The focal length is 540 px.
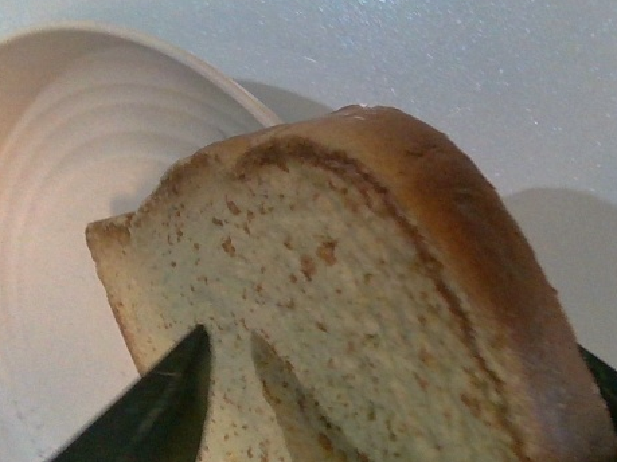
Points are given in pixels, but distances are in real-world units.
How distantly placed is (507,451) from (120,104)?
15.2 cm

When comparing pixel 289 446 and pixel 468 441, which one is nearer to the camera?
pixel 468 441

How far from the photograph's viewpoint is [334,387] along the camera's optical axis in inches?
3.43

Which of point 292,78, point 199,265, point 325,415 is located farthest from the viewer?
point 292,78

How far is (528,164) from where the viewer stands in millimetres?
126

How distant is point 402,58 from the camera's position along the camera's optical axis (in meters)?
0.137

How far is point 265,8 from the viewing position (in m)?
0.155

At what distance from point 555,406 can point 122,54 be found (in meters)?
0.136

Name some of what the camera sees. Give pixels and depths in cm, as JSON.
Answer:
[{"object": "bread", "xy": [356, 304], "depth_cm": 7.7}]

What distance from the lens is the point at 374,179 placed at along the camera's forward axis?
0.226 ft

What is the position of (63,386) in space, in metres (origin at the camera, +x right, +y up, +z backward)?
(-0.100, -0.063, -0.222)

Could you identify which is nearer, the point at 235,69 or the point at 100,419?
the point at 100,419

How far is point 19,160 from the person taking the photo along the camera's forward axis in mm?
203

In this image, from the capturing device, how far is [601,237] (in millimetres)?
121

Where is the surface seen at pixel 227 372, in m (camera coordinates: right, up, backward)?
(-0.017, -0.030, -0.116)

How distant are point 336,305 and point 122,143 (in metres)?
0.125

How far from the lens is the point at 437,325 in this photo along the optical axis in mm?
66

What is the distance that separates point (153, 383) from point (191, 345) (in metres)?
0.011
